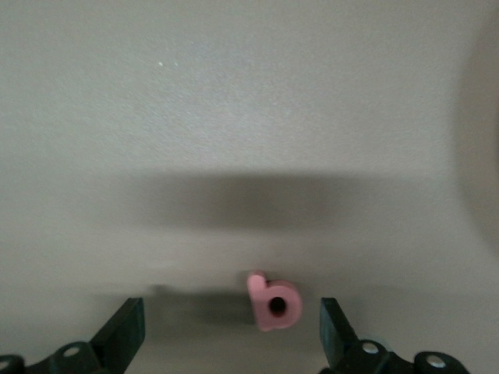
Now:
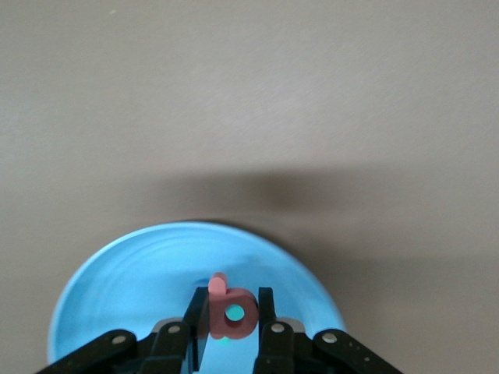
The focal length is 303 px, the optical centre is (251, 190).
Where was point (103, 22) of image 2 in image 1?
out of view
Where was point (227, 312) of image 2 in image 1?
moved
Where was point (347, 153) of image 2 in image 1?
out of view
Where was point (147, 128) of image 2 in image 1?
out of view
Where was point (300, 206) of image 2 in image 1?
out of view
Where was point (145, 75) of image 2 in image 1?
out of view
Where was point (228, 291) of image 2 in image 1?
moved
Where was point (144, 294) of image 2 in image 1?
out of view
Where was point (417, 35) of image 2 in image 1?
out of view
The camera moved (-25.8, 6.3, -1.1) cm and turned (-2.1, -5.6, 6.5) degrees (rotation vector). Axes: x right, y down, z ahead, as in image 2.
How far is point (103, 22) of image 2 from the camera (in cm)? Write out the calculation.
Match in image 1: out of view, so can't triangulate
Estimated depth: about 18.7 cm
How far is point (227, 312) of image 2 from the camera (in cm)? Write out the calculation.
Match in image 1: it moved, so can't triangulate
Estimated depth: about 14.4 cm
